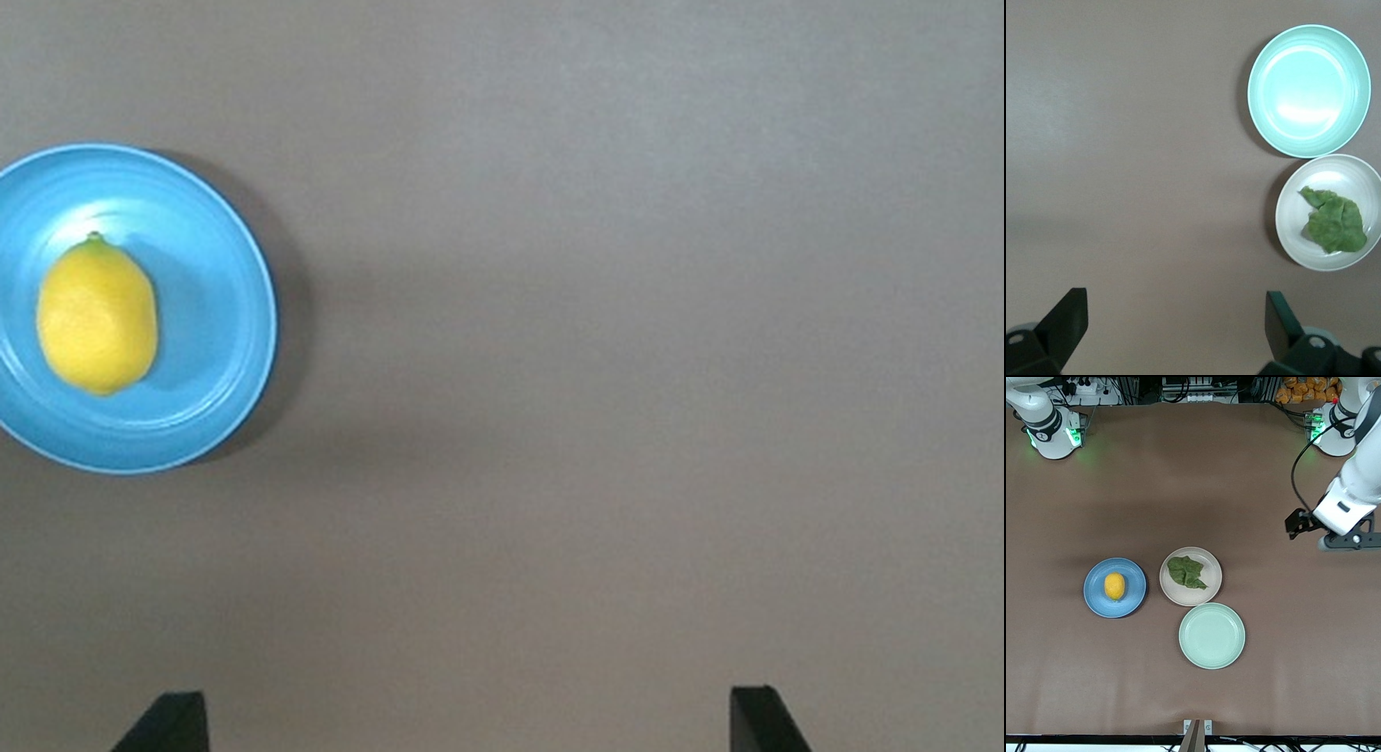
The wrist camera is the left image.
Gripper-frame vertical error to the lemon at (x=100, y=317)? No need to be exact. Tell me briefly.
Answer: 5 cm up relative to the gripper axis.
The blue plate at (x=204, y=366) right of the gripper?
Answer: no
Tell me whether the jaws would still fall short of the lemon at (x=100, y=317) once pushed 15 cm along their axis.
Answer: yes
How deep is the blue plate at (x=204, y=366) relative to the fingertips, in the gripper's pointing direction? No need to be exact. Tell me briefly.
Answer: 39 cm in the pointing direction.
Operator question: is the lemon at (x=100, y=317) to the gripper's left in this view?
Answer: yes
